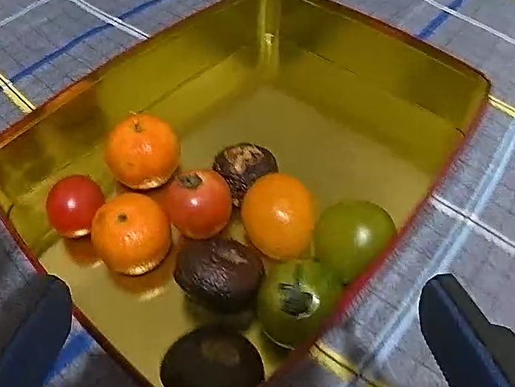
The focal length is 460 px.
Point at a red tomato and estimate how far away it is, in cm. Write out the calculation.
Pixel: (197, 202)
Edges: (183, 174), (216, 233)
Apparent size = sqrt((216 - 183)^2 + (233 - 174)^2) = 68 px
True size: about 3.1 cm
Distance from the camera = focal length * true size / apparent size = 460 * 3.1 / 68 = 21.0 cm
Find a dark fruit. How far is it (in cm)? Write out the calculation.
Pixel: (217, 271)
Edges: (177, 259), (258, 287)
Apparent size = sqrt((258 - 177)^2 + (287 - 259)^2) = 86 px
True size: about 3.6 cm
Distance from the camera = focal length * true size / apparent size = 460 * 3.6 / 86 = 19.3 cm
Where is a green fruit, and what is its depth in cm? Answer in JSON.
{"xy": [353, 231], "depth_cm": 18.9}
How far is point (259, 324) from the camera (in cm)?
19.1
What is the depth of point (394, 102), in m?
0.291
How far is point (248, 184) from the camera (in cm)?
22.4
